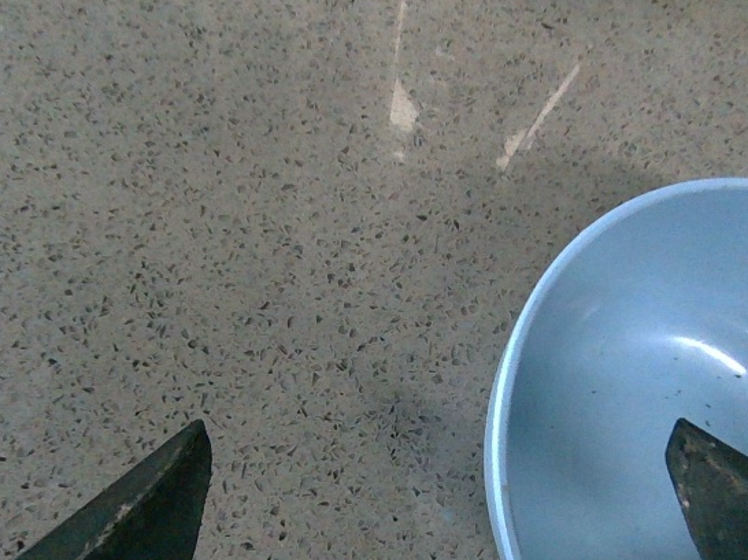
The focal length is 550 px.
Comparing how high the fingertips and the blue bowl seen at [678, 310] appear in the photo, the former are lower.
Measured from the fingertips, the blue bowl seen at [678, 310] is 0.116 m away.
